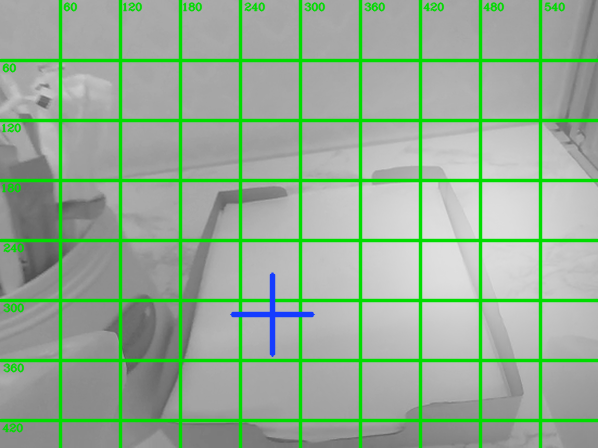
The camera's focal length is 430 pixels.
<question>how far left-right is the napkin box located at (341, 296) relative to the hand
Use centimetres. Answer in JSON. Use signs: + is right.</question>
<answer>{"right_cm": 0.6}</answer>
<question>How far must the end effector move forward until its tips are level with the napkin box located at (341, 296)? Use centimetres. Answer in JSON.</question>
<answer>{"result_cm": 17.0}</answer>
